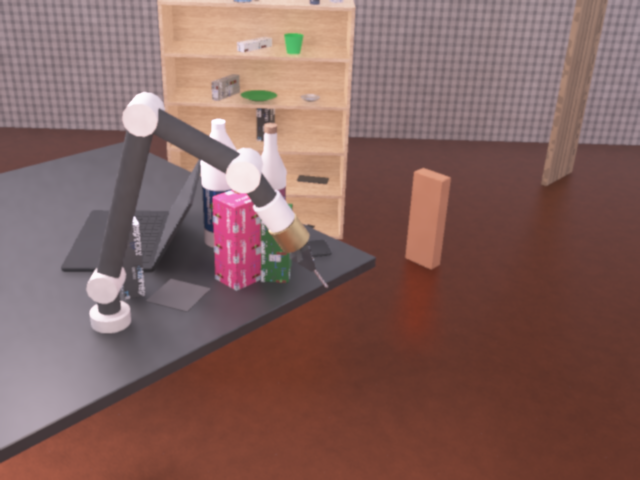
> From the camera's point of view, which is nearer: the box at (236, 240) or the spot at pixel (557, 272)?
box at (236, 240)
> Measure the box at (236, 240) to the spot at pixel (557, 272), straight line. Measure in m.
2.17
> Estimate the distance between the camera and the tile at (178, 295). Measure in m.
1.58
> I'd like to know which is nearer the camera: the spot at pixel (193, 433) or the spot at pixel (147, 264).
spot at pixel (147, 264)
